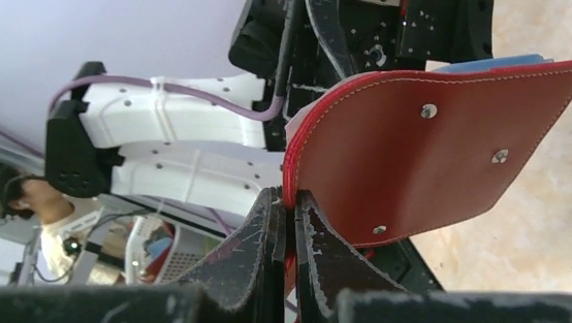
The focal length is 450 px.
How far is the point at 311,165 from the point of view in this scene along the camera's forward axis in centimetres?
15.4

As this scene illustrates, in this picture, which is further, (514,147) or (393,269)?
(393,269)

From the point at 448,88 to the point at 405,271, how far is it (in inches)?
16.04

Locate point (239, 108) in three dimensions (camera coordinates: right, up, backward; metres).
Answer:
(-0.044, 0.050, -0.419)

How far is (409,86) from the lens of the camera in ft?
0.487

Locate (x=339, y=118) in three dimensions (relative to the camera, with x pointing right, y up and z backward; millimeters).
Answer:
(18, 14, -146)

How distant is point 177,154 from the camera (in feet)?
1.681

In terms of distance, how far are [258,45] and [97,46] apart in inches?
18.95

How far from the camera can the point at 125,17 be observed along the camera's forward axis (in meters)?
0.718

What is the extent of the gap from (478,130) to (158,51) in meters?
0.667

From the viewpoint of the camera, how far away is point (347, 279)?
0.077 m

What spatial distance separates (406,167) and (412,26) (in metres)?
0.162

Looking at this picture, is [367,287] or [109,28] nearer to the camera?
[367,287]

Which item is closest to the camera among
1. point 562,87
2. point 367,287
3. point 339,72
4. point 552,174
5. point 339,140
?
point 367,287

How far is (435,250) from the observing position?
500mm

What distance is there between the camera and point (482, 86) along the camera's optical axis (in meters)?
0.161

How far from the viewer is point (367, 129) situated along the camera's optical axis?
0.156 metres

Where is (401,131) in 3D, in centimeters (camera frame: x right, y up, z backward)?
(4.2, 1.1, -16.3)

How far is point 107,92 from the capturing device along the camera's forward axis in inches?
17.56

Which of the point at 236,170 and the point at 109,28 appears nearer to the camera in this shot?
the point at 236,170

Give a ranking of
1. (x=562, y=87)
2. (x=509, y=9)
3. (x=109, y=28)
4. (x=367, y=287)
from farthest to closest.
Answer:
(x=109, y=28), (x=509, y=9), (x=562, y=87), (x=367, y=287)

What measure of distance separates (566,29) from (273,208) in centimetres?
46.0

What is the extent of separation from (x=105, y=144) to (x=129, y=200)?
416mm
